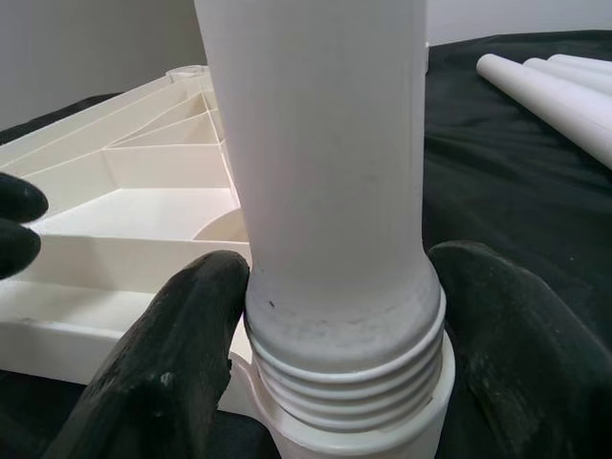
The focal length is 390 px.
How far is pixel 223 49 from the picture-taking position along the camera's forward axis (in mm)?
61

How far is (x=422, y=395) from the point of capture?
7.6 cm

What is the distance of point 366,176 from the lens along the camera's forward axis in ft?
0.205

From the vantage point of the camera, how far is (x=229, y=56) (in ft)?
0.199

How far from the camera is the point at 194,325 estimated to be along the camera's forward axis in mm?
65

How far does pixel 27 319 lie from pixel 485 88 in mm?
438

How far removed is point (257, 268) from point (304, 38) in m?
0.044

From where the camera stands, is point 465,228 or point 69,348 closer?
point 69,348

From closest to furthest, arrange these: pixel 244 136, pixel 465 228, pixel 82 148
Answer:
pixel 244 136 < pixel 465 228 < pixel 82 148

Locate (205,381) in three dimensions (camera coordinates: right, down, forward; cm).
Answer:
(-1.7, 2.7, 6.6)

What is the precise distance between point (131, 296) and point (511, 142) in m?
0.275

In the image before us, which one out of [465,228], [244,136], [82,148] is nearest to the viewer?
[244,136]

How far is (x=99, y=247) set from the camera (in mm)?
179

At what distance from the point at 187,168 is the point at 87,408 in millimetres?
227

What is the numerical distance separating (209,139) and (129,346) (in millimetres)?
275

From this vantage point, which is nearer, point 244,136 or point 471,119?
point 244,136

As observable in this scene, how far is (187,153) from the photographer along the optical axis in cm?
27.0

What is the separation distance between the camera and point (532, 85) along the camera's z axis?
32.9 cm

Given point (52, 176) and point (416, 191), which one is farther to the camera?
point (52, 176)

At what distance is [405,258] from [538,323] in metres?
0.023

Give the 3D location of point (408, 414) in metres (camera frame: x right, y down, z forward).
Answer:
(0.020, 0.038, 0.076)

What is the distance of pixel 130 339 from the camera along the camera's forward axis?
0.207ft

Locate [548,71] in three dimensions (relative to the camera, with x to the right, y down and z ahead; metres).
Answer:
(0.223, -0.139, 0.357)
